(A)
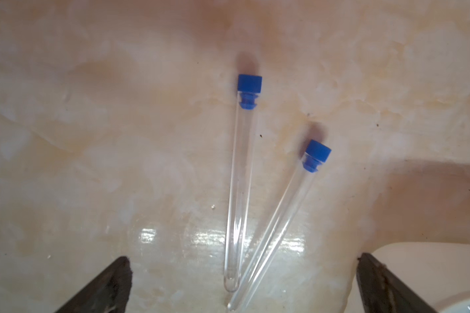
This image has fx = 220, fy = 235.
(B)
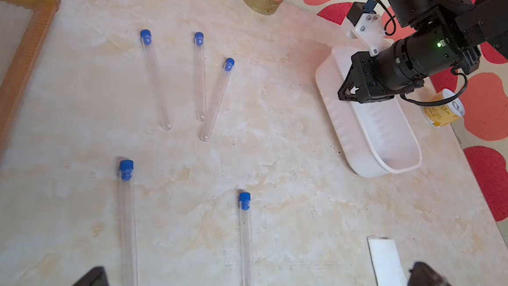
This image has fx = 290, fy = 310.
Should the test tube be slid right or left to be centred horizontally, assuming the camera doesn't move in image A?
left
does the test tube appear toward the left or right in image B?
left
